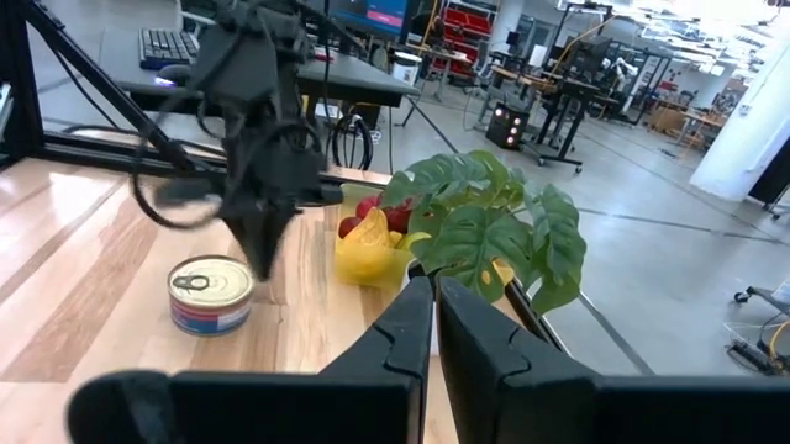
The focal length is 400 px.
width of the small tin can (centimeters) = 7.9
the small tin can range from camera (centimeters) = 40.0
